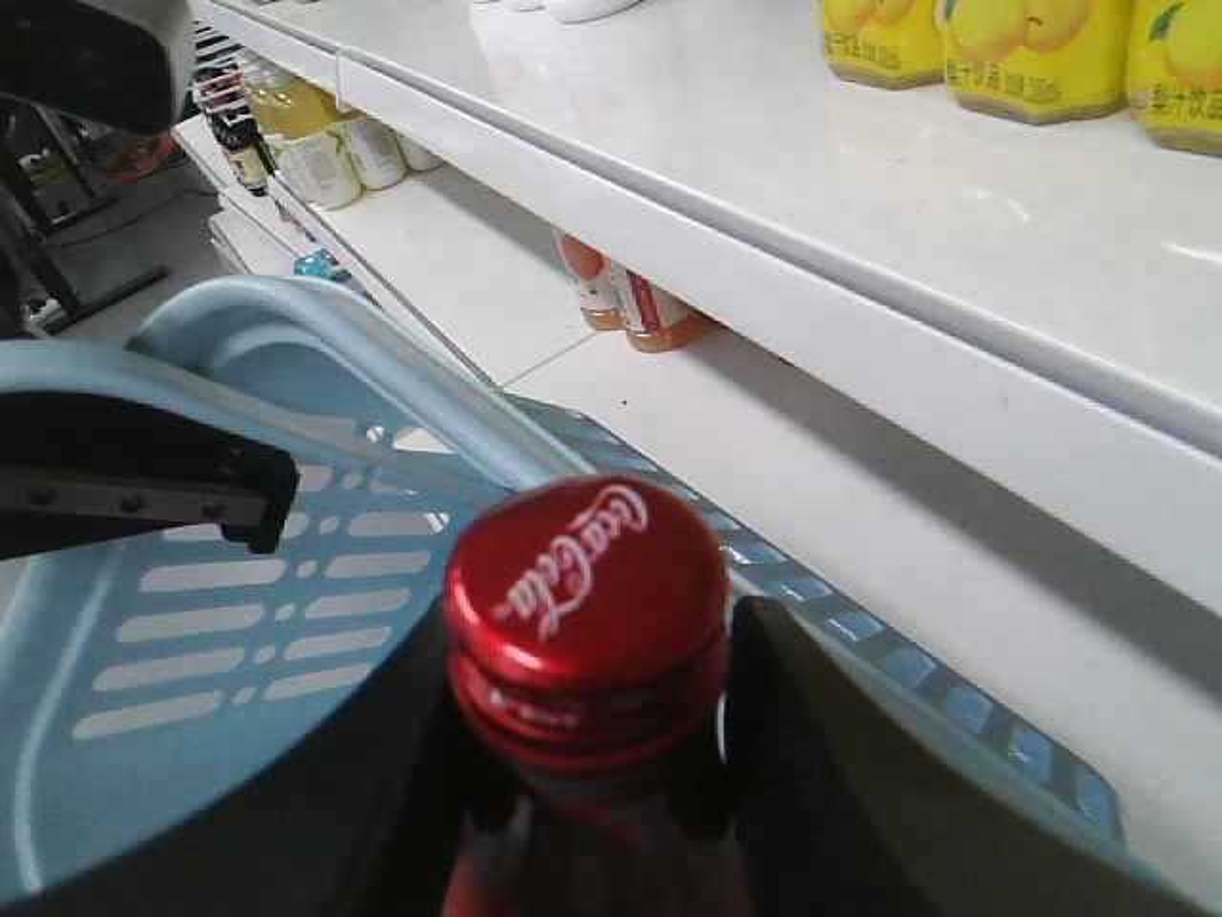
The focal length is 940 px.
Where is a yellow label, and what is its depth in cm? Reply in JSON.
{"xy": [1037, 62], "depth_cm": 27.4}
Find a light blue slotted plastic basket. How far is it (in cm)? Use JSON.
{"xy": [172, 658], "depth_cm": 29.2}
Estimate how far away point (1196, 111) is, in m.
0.24
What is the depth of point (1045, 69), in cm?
27.5
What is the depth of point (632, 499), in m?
0.10
